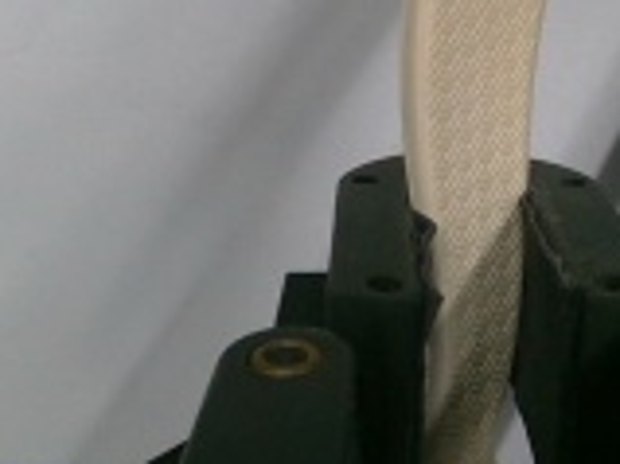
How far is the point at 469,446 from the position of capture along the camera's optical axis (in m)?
0.092

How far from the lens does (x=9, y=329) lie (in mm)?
147

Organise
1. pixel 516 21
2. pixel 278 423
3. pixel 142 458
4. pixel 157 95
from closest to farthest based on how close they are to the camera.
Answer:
1. pixel 278 423
2. pixel 516 21
3. pixel 142 458
4. pixel 157 95

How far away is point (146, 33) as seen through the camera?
6.55 inches

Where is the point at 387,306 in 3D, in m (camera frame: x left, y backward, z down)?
(-0.007, -0.078, 0.007)

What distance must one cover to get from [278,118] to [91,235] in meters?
0.040

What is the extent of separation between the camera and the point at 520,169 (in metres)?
0.093

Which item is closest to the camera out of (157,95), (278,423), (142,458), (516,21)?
(278,423)

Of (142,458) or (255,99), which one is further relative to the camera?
(255,99)

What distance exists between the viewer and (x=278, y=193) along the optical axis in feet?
0.513

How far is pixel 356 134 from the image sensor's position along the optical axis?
0.525 feet

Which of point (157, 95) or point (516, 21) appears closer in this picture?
point (516, 21)

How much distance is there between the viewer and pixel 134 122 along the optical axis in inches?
6.31

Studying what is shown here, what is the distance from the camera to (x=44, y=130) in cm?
15.9

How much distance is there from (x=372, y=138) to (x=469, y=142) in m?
0.070

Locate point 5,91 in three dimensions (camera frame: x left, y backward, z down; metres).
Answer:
(0.055, -0.162, -0.026)

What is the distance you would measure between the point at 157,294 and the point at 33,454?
32 mm

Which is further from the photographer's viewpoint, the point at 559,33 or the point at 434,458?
the point at 559,33

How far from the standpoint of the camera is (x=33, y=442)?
0.142 m

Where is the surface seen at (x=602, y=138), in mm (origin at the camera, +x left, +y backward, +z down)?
(-58, -161, -18)

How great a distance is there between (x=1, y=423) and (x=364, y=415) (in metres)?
0.084

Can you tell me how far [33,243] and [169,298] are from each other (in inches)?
1.00
